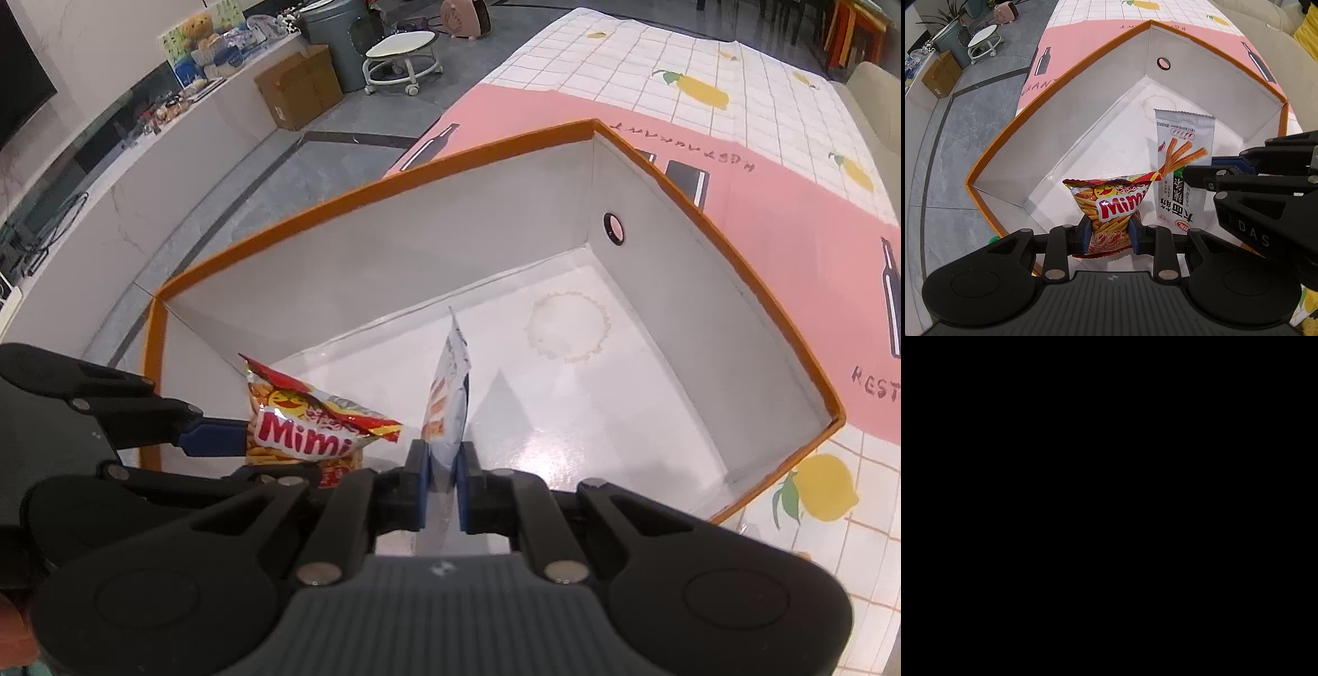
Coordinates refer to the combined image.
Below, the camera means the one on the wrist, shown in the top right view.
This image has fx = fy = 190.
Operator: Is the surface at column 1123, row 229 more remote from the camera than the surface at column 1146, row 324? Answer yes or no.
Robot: yes
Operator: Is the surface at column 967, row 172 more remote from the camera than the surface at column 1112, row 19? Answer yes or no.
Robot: yes
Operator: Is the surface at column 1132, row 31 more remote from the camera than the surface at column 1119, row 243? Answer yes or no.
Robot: yes
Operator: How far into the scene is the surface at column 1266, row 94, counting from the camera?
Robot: 16.7 centimeters
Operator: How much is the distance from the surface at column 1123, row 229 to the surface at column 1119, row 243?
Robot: 1.4 centimeters
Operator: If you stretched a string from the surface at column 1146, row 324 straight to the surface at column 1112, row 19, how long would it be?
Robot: 55.9 centimeters
